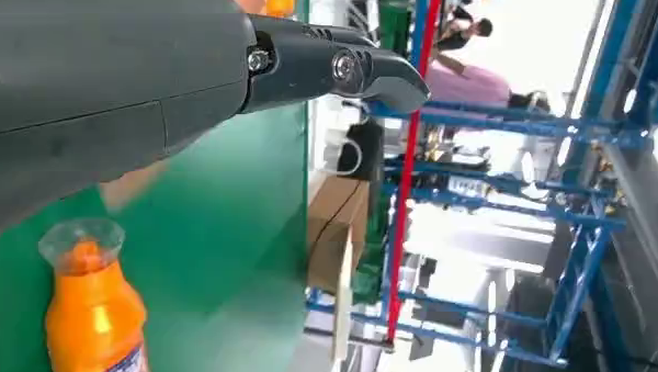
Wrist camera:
distance camera the spot at (332, 104)
In cm, please. -> 101.9
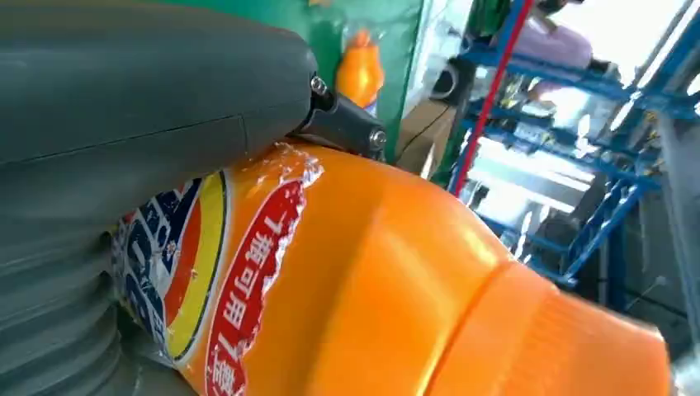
distance camera the spot at (652, 320)
In cm, please. -> 344.8
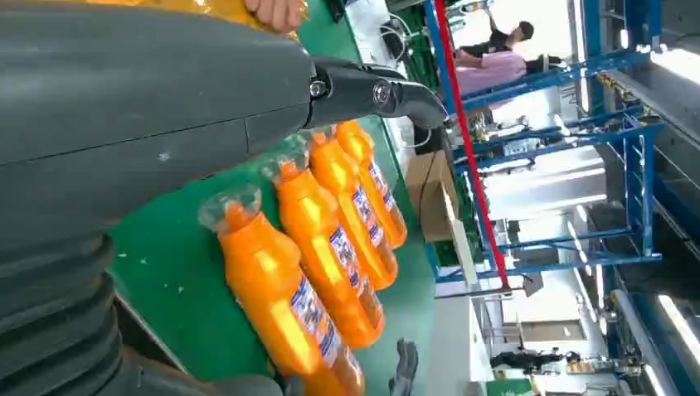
distance camera the spot at (246, 277)
In cm, please. -> 34.5
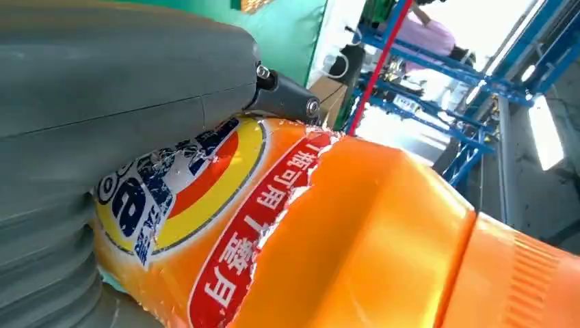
distance camera the spot at (263, 39)
In cm, please. -> 59.9
